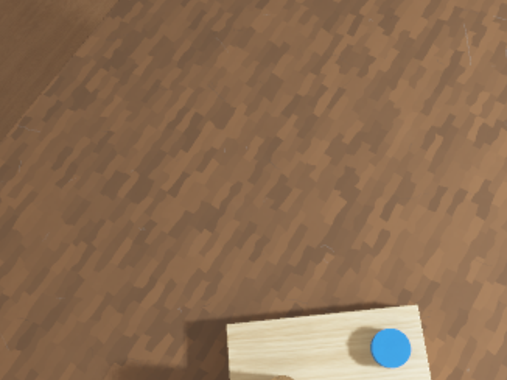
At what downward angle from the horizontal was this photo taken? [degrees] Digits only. 68
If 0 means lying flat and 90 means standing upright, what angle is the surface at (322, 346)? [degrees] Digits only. 0
